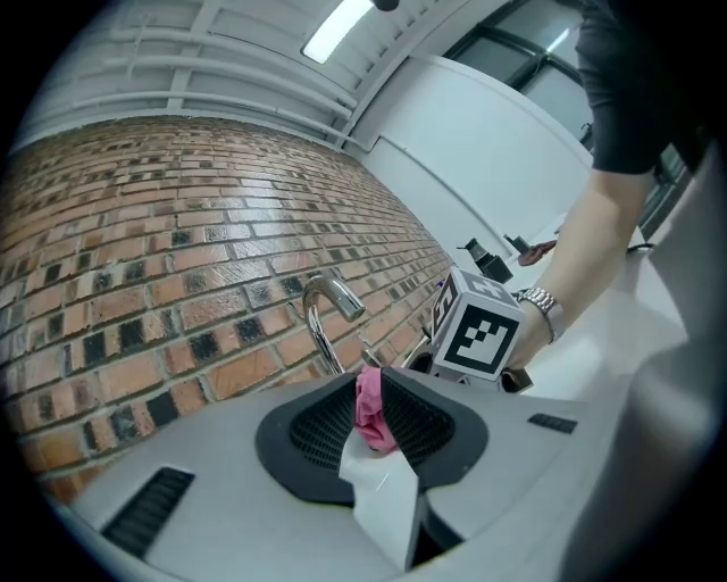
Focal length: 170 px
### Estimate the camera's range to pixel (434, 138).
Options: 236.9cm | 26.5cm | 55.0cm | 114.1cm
114.1cm

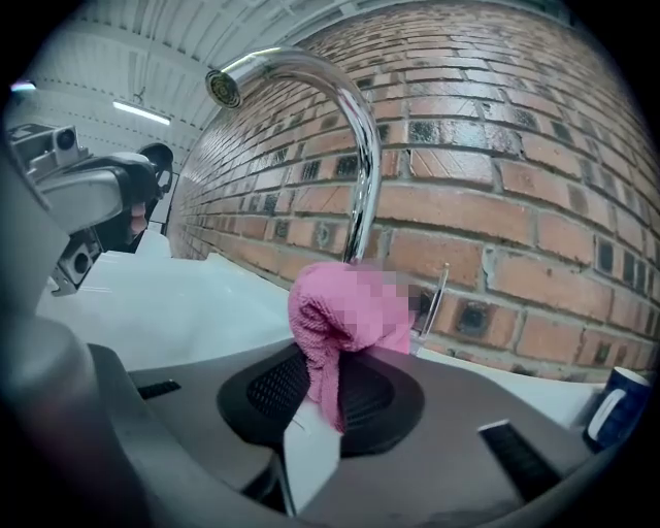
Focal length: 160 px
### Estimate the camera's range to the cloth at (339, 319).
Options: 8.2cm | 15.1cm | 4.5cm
8.2cm

